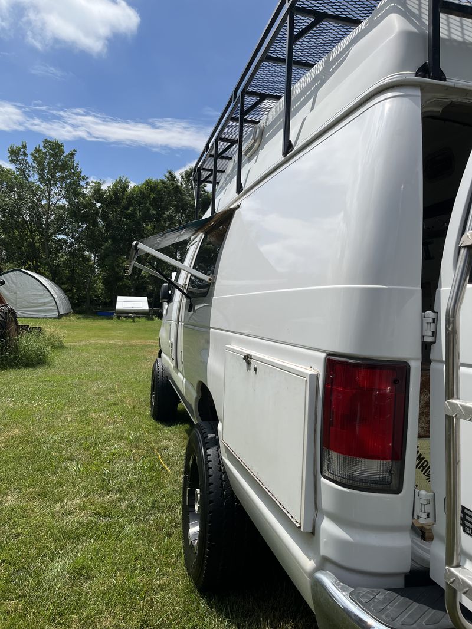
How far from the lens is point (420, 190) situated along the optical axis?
1491mm

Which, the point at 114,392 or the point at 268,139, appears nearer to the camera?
the point at 268,139

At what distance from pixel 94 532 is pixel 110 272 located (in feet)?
116

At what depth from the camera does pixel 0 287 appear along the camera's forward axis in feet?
80.3

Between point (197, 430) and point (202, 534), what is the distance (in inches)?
26.3

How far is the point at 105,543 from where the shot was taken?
3.10 m

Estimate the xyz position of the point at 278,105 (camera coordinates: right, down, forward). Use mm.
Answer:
(244, -1190, 2562)

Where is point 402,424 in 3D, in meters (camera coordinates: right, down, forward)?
(0.54, 0.35, 1.45)

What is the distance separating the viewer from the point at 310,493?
1.55m

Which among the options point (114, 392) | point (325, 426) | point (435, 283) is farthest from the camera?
point (114, 392)

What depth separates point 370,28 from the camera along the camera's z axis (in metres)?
1.72

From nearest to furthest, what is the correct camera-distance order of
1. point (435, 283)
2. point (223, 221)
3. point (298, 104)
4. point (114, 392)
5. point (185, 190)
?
1. point (298, 104)
2. point (435, 283)
3. point (223, 221)
4. point (114, 392)
5. point (185, 190)

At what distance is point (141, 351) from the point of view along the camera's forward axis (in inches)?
544

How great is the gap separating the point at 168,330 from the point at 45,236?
35.1 metres

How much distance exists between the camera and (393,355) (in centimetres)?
142

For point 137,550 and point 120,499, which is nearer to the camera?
point 137,550

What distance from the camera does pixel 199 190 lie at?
217 inches

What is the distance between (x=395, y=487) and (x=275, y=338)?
0.79m

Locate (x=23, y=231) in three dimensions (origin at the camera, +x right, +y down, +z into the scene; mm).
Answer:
(-17646, -6902, 37312)

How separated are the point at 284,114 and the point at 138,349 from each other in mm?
12391

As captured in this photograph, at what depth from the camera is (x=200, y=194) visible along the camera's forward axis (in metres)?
5.57

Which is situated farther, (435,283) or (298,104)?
(435,283)

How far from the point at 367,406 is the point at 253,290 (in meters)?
1.04
